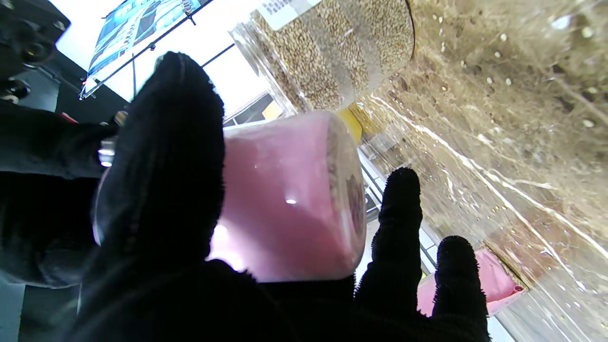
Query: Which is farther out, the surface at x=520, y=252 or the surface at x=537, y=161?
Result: the surface at x=520, y=252
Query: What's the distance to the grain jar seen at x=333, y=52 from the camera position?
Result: 13 centimetres
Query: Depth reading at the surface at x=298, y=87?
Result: 13 centimetres
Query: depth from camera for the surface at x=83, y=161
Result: 10 centimetres
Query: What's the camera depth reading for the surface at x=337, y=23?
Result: 13 centimetres
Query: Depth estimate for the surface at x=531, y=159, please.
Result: 13 centimetres
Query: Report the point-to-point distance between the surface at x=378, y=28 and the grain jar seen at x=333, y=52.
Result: 3 centimetres
